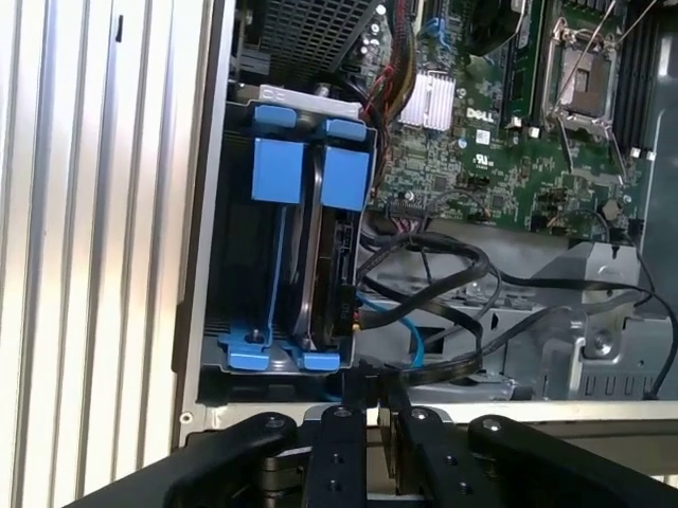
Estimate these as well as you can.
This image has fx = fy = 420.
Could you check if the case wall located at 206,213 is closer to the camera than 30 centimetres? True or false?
true
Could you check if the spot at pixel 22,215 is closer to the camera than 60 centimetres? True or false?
true
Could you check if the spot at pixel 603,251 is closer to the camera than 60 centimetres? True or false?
true
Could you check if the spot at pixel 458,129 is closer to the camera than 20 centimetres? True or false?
false
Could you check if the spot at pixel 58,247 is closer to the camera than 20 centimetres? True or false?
false
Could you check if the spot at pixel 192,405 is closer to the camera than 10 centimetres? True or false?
false
